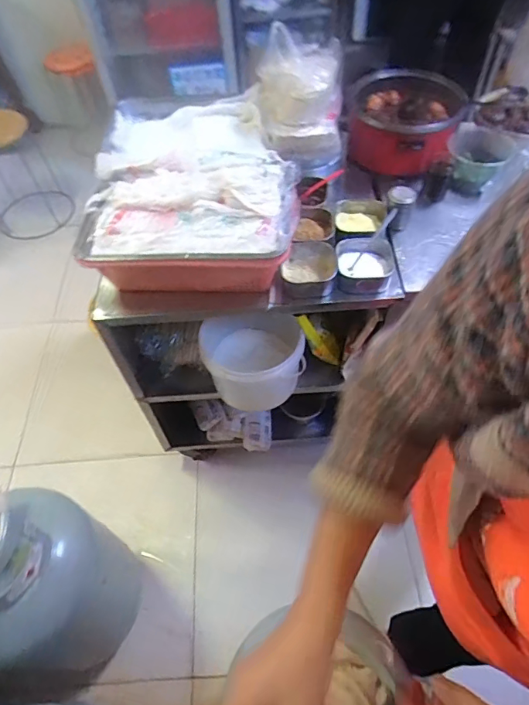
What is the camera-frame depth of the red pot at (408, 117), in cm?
105.9
